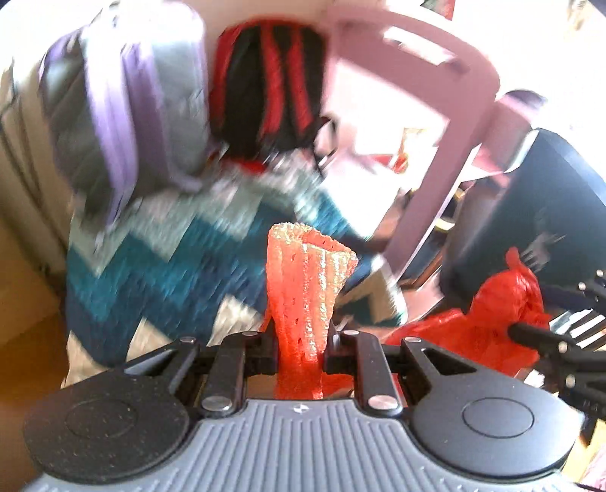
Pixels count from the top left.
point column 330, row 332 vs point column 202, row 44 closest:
Point column 330, row 332.
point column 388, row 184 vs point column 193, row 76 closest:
Point column 193, row 76.
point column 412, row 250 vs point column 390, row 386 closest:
Point column 390, row 386.
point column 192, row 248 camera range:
49.3 centimetres.
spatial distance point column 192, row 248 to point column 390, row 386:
48.3 centimetres.
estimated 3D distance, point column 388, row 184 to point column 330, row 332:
82.3 centimetres.
